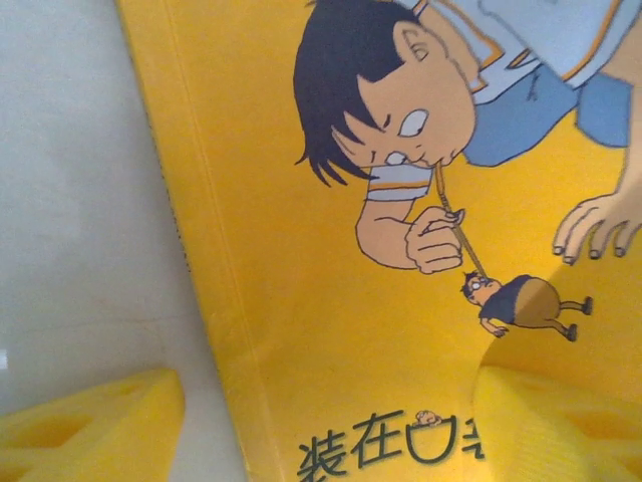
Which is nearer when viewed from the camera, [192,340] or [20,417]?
[20,417]

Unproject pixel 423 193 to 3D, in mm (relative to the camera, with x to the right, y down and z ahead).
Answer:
(22, -10, 86)

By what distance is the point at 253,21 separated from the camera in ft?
0.243

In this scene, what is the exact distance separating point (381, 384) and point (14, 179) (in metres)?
0.090

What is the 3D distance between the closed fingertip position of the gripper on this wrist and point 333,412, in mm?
10

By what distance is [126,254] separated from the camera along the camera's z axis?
3.33 inches

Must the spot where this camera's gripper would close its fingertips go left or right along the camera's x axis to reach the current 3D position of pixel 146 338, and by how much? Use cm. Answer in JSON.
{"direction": "left", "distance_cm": 4.2}

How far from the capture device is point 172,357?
9.2 cm

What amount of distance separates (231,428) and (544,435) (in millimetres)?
72

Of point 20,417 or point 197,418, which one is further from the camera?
point 197,418

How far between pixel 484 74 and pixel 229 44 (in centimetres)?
5.2

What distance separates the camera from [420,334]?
3.73 inches

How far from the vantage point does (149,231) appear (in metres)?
0.086

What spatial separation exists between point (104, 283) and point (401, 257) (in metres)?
0.065

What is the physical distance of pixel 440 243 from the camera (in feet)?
0.293

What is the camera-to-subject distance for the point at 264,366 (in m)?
0.094

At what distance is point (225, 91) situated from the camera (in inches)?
3.02

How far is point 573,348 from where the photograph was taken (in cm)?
9.8

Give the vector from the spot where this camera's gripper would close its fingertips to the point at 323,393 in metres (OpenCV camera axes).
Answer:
(-0.001, 0.003, 0.003)

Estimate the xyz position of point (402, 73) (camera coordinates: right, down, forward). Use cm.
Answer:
(1.6, -3.3, 8.0)

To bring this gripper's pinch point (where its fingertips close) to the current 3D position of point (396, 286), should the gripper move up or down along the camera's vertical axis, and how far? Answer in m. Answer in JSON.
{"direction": "up", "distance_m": 0.024}

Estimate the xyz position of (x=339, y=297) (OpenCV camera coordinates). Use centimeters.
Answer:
(0.4, 1.3, 9.0)

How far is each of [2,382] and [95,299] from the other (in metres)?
0.024

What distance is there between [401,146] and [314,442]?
0.248 ft
